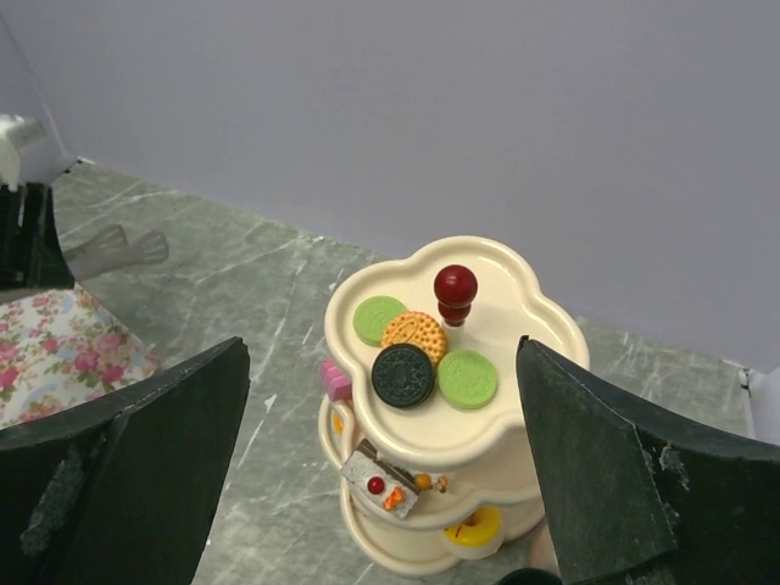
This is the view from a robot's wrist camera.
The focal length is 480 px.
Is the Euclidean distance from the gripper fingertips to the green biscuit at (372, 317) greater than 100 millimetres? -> Yes
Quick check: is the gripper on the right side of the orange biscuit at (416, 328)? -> No
